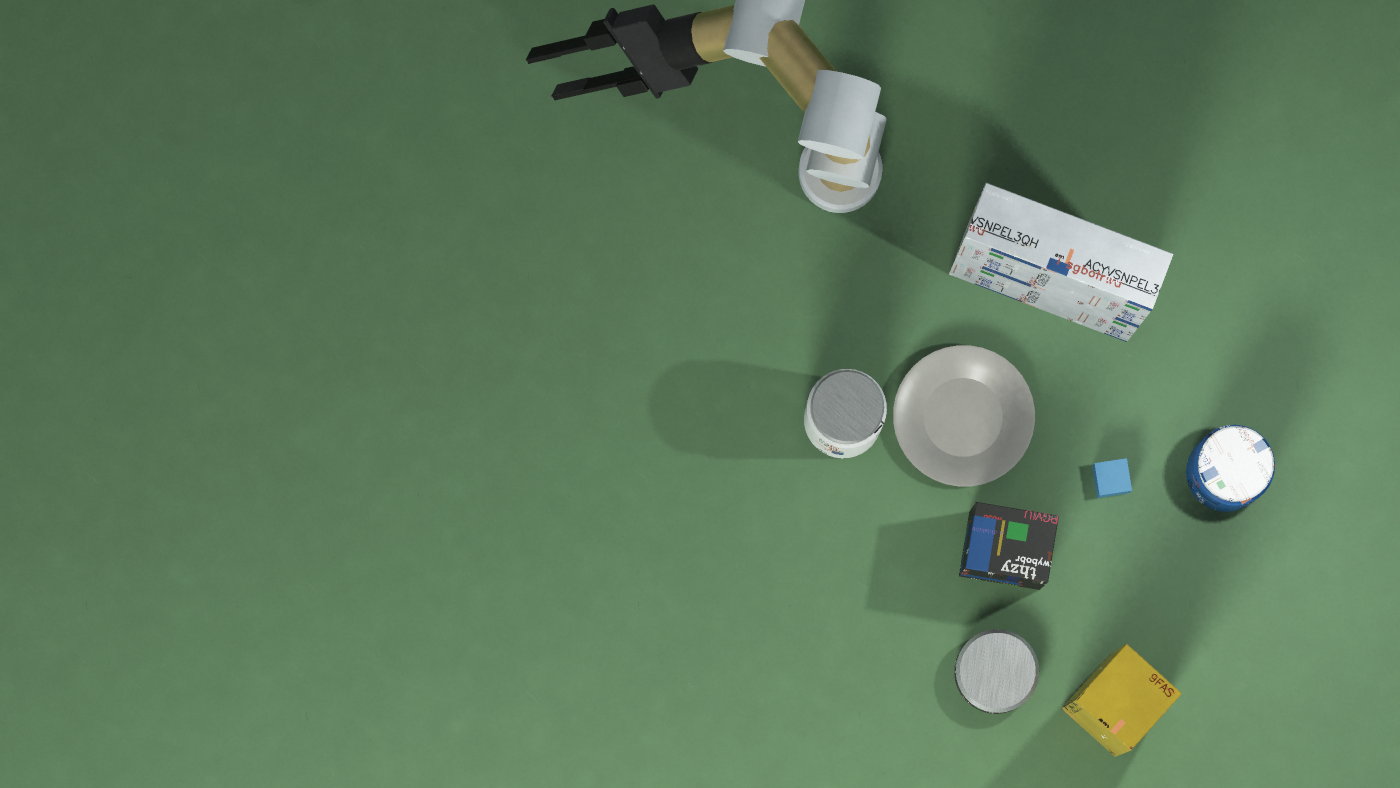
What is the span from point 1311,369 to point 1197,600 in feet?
0.873

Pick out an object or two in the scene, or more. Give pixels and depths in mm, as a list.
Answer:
- can (996, 671): 5450 mm

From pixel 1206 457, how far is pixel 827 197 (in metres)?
0.472

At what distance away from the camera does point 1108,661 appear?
535.4cm

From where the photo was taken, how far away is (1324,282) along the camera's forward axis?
5528 millimetres

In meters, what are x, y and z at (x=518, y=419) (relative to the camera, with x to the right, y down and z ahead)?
(-0.186, 0.026, 5.508)

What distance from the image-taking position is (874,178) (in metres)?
5.500

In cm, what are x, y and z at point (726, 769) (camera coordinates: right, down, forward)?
(2.7, 38.3, 547.3)

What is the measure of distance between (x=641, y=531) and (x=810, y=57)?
0.590 meters

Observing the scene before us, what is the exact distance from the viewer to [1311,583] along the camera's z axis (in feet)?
18.034

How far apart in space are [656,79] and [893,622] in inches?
24.44

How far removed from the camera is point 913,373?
216.39 inches

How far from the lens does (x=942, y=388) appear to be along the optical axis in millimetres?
5510

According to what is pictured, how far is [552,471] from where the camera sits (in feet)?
18.053

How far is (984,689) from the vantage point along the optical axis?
544.8cm
